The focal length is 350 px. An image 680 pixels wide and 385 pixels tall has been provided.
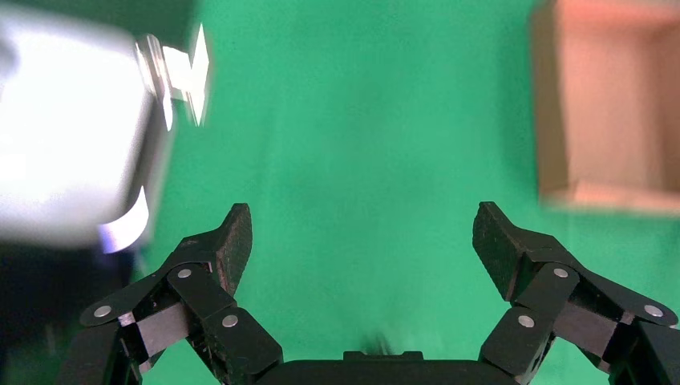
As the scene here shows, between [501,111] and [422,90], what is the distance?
0.287ft

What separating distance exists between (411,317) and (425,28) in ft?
0.958

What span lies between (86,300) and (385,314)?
24.7cm

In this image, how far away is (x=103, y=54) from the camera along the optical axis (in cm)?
30.9

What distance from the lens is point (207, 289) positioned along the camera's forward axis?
0.304 feet

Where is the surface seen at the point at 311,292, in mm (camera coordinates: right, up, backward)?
(-27, -84, -306)

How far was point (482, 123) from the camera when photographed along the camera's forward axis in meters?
0.359

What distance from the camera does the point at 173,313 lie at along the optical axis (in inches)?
3.74

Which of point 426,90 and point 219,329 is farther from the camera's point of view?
point 426,90

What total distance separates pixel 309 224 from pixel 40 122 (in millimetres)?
242

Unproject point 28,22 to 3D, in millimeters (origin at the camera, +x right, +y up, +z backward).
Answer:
(-272, 151, -301)

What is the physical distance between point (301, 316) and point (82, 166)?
225mm

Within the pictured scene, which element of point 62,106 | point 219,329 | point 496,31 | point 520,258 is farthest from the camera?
point 496,31

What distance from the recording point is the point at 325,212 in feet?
1.046

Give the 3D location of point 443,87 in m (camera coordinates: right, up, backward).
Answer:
(0.104, 0.113, -0.359)

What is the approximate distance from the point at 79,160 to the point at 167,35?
136 mm

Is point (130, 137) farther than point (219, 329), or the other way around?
point (130, 137)

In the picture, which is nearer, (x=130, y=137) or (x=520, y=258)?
(x=520, y=258)

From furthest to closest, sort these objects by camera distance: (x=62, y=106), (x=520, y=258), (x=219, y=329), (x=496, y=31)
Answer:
(x=496, y=31)
(x=62, y=106)
(x=520, y=258)
(x=219, y=329)

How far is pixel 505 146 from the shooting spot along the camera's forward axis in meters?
0.358

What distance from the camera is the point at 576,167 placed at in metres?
0.363

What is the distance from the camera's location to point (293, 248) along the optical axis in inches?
12.18

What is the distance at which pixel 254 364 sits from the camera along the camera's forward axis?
71mm
